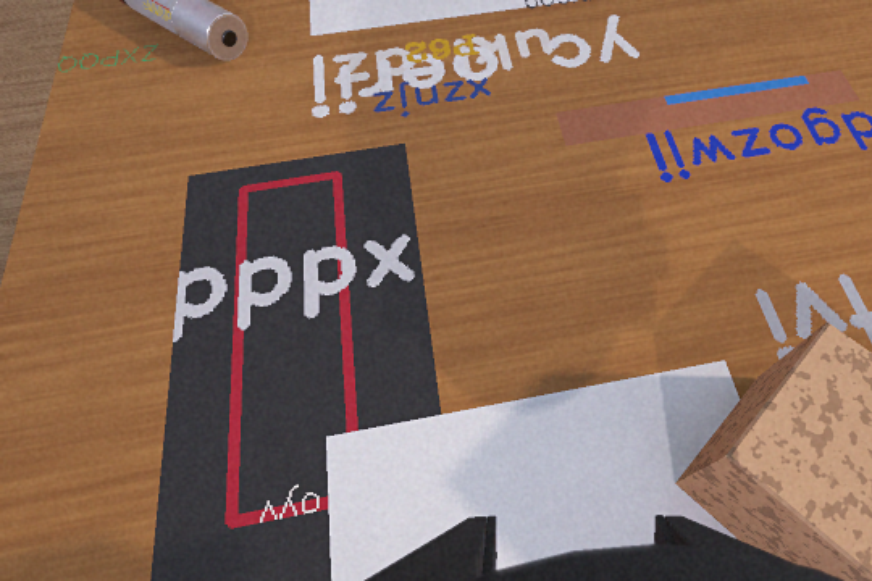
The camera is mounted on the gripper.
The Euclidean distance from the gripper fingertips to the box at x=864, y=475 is 7.4cm.
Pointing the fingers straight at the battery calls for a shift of 15.2cm left and 14.0cm up.
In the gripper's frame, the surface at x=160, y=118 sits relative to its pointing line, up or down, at 9.9cm up.
